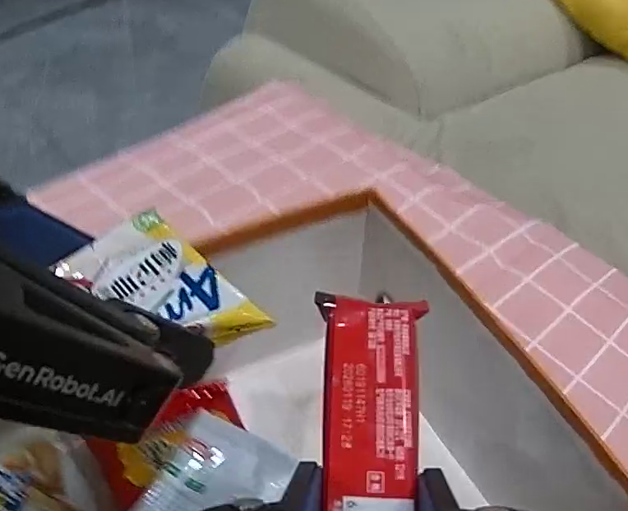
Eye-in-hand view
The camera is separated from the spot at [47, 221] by 0.19 m.
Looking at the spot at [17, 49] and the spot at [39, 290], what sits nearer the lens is the spot at [39, 290].
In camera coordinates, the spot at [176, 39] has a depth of 1.66 m.
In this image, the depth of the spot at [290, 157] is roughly 0.54 m.
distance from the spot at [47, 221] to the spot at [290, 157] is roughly 0.36 m
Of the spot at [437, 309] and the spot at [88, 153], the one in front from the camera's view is the spot at [437, 309].
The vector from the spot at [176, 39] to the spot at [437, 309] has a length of 1.57 m.
